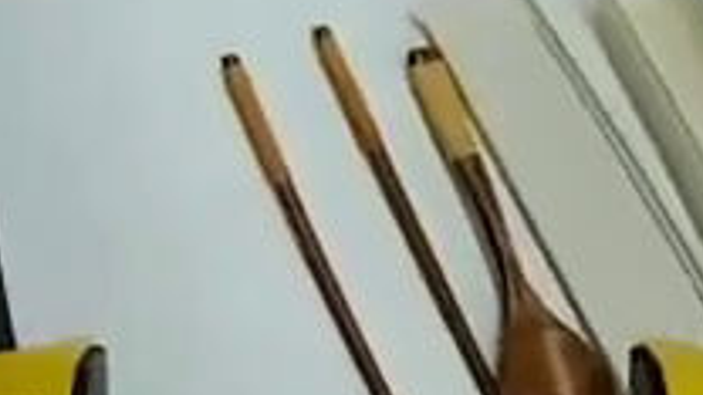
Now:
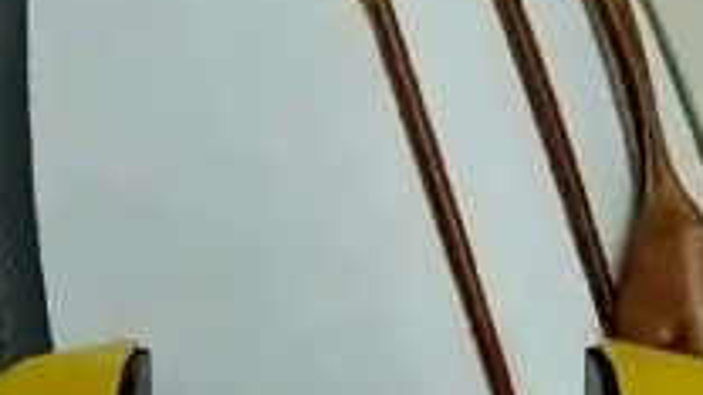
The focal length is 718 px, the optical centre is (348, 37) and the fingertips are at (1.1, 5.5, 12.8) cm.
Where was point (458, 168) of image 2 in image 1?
[362, 310]
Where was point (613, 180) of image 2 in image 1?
[484, 303]
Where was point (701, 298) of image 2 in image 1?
[565, 380]
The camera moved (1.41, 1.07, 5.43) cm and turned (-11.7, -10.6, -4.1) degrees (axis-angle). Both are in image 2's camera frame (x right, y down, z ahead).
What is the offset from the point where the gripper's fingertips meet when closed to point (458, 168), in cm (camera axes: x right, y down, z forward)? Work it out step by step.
Same point in image 1: (362, 310)
Lens distortion: too large to triangulate
Depth: about 19.0 cm
Right of the camera = (x - centre x) * depth / focal length = (458 - 348) * 19.0 / 718 = 2.9 cm
Down from the camera = (y - centre y) * depth / focal length = (168 - 37) * 19.0 / 718 = 3.5 cm
Offset = (right, down, depth) - fingertips = (2.9, 3.5, 19.0) - (1.1, 5.5, 12.8) = (1.8, -2.0, 6.2) cm
Would the fingertips close on that exact spot? no
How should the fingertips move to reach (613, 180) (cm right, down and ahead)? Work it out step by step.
Same point in image 1: (484, 303)
Lens distortion: too large to triangulate
Depth: about 18.6 cm
Right of the camera: about 7.3 cm
Down from the camera: about 4.0 cm
Offset = (right, down, depth) - fingertips = (7.3, 4.0, 18.6) - (1.1, 5.5, 12.8) = (6.2, -1.5, 5.8) cm
Would the fingertips close on that exact spot? no
